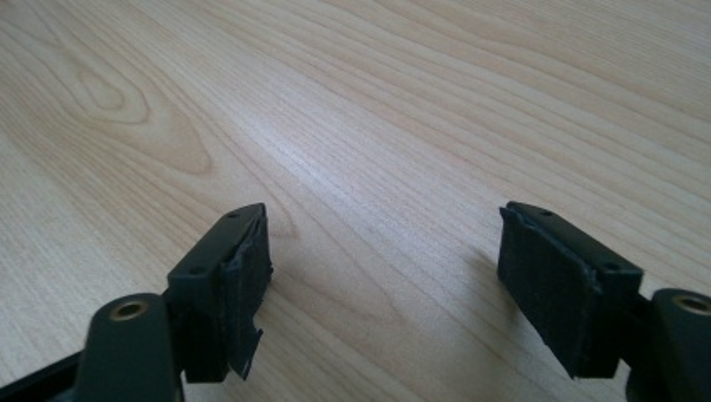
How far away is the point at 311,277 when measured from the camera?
0.107 metres

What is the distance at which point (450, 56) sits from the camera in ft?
0.507

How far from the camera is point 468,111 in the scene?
0.456 feet

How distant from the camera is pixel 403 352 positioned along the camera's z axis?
9.7cm

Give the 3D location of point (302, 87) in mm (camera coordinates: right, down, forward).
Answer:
(-20, -46, 145)

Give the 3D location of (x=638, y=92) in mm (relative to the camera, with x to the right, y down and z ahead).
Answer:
(113, -43, 144)

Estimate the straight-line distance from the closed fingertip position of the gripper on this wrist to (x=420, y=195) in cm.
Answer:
1.9

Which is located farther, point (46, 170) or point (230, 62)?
point (230, 62)

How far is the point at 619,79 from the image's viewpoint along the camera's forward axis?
14.7 centimetres

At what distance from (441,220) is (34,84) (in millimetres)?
169

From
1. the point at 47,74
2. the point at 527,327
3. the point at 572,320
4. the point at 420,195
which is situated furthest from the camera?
the point at 47,74

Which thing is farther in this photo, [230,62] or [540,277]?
[230,62]

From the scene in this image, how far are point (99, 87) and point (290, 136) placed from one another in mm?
83

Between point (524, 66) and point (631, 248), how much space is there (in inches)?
3.27

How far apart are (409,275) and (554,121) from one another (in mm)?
84

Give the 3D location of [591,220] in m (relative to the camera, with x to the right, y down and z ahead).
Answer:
(0.076, 0.006, 0.116)

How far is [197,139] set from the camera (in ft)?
0.434

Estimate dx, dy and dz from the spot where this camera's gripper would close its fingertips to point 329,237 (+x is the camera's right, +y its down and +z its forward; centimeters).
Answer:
(-1.7, 0.3, 0.1)

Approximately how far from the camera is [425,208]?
0.118 m

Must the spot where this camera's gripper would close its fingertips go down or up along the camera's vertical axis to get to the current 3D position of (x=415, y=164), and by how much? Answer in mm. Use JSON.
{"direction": "up", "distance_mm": 21}

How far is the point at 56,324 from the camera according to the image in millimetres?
101

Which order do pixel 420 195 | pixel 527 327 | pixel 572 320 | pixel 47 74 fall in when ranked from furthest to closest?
1. pixel 47 74
2. pixel 420 195
3. pixel 527 327
4. pixel 572 320

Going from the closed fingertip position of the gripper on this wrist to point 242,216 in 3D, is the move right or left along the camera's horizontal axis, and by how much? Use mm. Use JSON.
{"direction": "left", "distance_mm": 35}

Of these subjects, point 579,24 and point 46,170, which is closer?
point 46,170

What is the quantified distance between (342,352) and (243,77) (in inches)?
4.43

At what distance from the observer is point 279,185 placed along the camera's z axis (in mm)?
123

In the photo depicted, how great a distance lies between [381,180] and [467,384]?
66 mm
